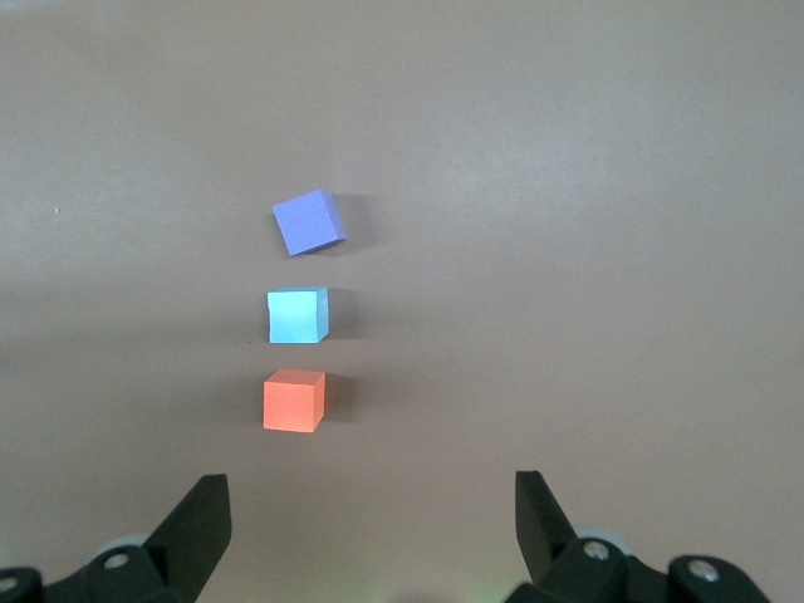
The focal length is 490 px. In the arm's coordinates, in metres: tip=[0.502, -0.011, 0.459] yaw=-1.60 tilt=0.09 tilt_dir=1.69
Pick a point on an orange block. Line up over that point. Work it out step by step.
Orange block: pixel (294, 392)
Where the gripper would land: (424, 303)
Offset right in the image: about -0.157 m
Offset up in the image: about -0.102 m
Image right, in the arm's axes = (cos(yaw), sin(yaw)) = (cos(-1.60), sin(-1.60)) = (-0.029, -1.000)
Image up, in the arm's axes = (-sin(yaw), cos(yaw)) = (1.000, -0.029)
Move = offset right * image right + offset up * image up = -0.157 * (-0.029, -1.000) + (-0.102) * (1.000, -0.029) = (-0.097, 0.160) m
New position = tip + move = (0.502, -0.011) + (-0.097, 0.160) = (0.405, 0.149) m
Distance to move = sqrt((-0.097)^2 + 0.160^2) = 0.187 m
Lined up before moving (within 0.02 m)? 0.187 >= 0.02, so no
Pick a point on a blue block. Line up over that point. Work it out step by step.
Blue block: pixel (308, 219)
Where the gripper would land: (424, 303)
Offset right in the image: about -0.128 m
Offset up in the image: about 0.105 m
Image right, in the arm's axes = (cos(yaw), sin(yaw)) = (cos(-1.60), sin(-1.60)) = (-0.029, -1.000)
Image up, in the arm's axes = (-sin(yaw), cos(yaw)) = (1.000, -0.029)
Move = offset right * image right + offset up * image up = -0.128 * (-0.029, -1.000) + 0.105 * (1.000, -0.029) = (0.109, 0.125) m
New position = tip + move = (0.502, -0.011) + (0.109, 0.125) = (0.611, 0.114) m
Distance to move = sqrt(0.109^2 + 0.125^2) = 0.166 m
Lined up before moving (within 0.02 m)? 0.166 >= 0.02, so no
